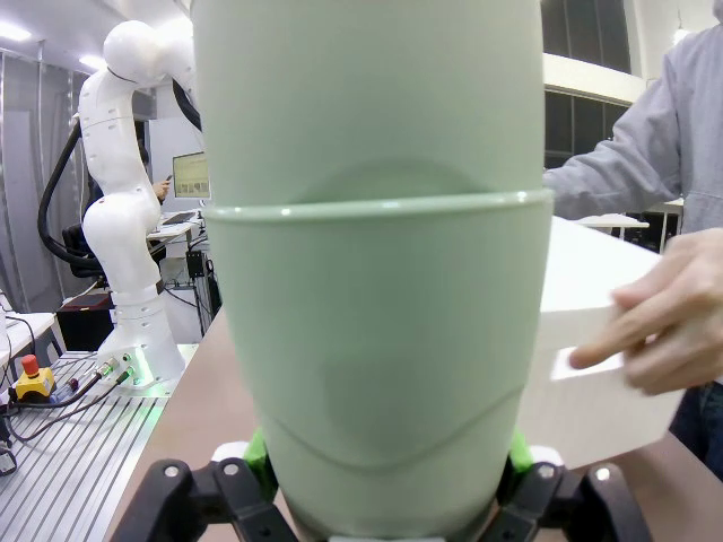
Identify the one closer to the camera: the point at (196, 340) or the point at (85, 332).
Answer: the point at (85, 332)
need distance the point at (671, 487) to the point at (475, 398)
Answer in meters.
Answer: roughly 0.40 meters
What's the camera's distance to the point at (671, 487)? Answer in meters.
Answer: roughly 0.28 meters
